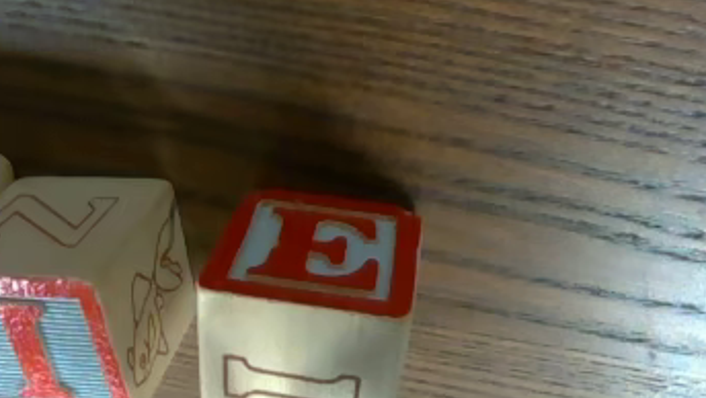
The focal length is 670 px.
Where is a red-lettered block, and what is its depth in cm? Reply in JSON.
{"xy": [310, 273], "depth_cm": 9.5}
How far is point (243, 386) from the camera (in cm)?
9.8
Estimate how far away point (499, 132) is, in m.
0.10
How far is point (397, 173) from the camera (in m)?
0.11
